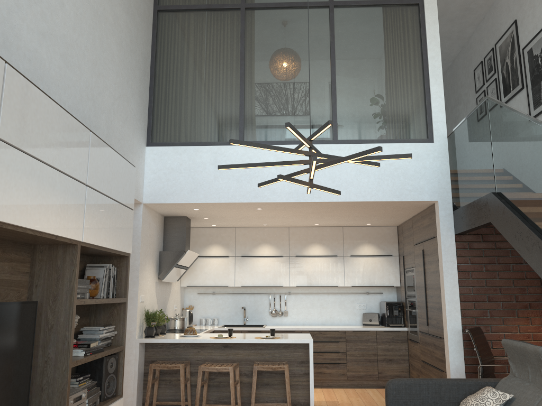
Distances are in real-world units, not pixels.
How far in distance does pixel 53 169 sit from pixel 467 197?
4.10 metres

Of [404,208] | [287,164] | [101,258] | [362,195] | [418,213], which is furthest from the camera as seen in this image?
[418,213]

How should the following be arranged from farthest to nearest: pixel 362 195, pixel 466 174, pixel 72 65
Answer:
pixel 362 195 → pixel 466 174 → pixel 72 65

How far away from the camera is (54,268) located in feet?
10.2

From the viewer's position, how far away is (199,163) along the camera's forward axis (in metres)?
5.62

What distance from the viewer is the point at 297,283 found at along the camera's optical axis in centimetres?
735

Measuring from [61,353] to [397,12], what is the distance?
5358mm

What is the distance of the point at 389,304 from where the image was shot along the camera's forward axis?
7.10 metres

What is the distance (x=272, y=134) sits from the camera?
5.70m

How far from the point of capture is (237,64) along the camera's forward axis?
589 centimetres

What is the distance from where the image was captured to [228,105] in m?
5.79

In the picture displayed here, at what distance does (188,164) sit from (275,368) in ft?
8.32

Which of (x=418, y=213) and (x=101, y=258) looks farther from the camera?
(x=418, y=213)

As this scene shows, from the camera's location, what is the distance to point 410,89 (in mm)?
5739

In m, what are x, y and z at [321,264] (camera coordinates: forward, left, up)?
(7.40, -0.80, -0.96)

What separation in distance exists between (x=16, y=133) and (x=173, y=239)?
4.13m

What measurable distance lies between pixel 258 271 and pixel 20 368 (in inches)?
190

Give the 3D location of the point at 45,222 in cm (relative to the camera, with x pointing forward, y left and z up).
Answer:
(266, 128, -11)

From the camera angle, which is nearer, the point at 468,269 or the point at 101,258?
the point at 101,258

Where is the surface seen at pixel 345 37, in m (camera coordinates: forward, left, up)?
(5.90, -0.94, 2.09)

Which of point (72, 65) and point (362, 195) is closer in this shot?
point (72, 65)

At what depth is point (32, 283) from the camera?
3.08 m

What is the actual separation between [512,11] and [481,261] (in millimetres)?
3614
